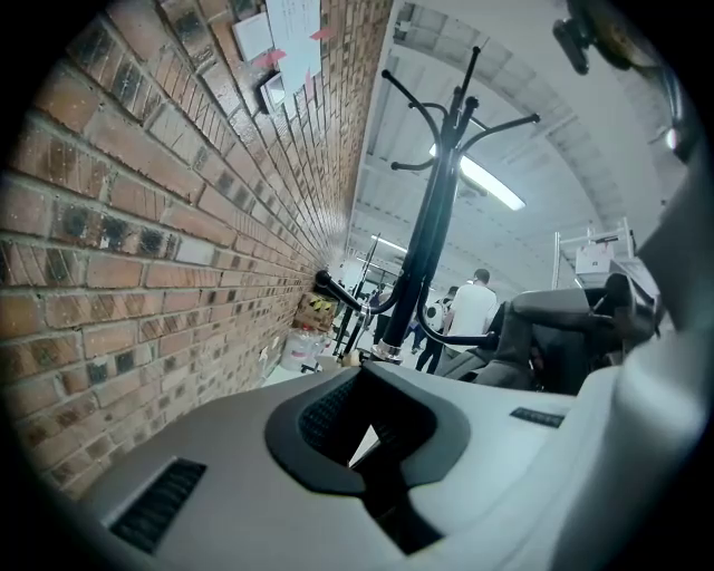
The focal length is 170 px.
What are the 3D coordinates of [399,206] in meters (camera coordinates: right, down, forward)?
(0.819, -1.539, 3.081)

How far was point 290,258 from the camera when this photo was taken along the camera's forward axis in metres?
0.973

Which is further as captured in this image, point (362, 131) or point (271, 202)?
point (362, 131)

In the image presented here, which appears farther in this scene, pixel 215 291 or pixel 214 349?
pixel 214 349

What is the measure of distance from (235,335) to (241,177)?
0.606 meters

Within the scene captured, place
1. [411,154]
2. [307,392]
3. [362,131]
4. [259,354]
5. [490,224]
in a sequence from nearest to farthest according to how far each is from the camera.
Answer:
[307,392], [259,354], [362,131], [411,154], [490,224]

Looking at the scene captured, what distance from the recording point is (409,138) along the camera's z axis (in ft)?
5.089

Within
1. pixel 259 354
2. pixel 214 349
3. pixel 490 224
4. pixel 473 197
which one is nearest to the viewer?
pixel 214 349

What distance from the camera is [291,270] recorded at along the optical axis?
108.2cm

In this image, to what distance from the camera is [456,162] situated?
24.8 centimetres

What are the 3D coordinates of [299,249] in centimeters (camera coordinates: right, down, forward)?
(-38.7, -23.7, 106.5)

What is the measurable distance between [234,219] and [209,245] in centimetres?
10.6

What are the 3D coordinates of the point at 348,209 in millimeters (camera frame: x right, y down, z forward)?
(-149, -1188, 2491)

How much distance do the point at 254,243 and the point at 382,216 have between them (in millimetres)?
3516

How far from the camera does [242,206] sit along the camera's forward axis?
395 millimetres

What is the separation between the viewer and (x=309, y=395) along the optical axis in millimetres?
69

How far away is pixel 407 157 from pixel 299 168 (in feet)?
6.398

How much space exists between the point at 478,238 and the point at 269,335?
12.556 feet

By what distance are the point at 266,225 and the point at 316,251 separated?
3.290 ft

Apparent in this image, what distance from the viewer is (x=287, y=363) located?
160.1 centimetres

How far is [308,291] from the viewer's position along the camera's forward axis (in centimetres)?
195.1

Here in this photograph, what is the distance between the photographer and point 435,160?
0.261 metres

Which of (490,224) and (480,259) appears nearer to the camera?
(490,224)
